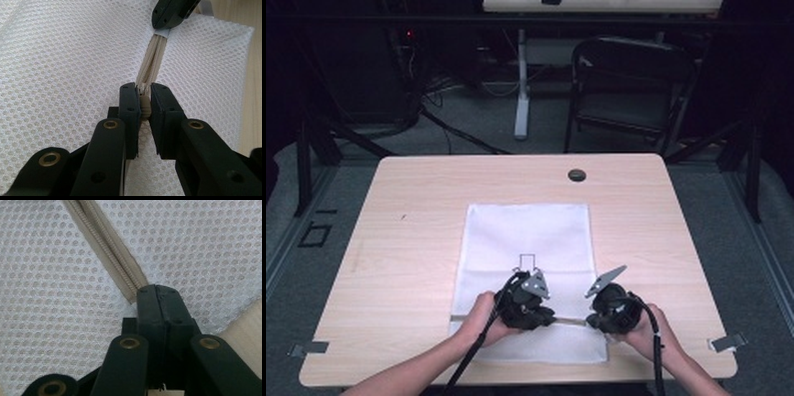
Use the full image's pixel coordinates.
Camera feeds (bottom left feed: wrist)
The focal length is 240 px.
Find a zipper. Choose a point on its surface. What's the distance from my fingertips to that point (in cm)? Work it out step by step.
Where the fingertips would meet: at (154, 305), depth: about 11.2 cm
Zipper: at (111, 253), depth: about 11.7 cm
Ahead = object depth - fingertip depth = 11.7 - 11.2 = 0.5 cm
Right of the fingertips: about -2.0 cm
Down from the fingertips: about -2.5 cm
Distance = sqrt(ahead^2 + right^2 + down^2) = sqrt(0.5^2 + (-2.0)^2 + (-2.5)^2) = 3.2 cm
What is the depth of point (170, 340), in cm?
7.3
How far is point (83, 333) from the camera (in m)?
0.114
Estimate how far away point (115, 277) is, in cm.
11.5
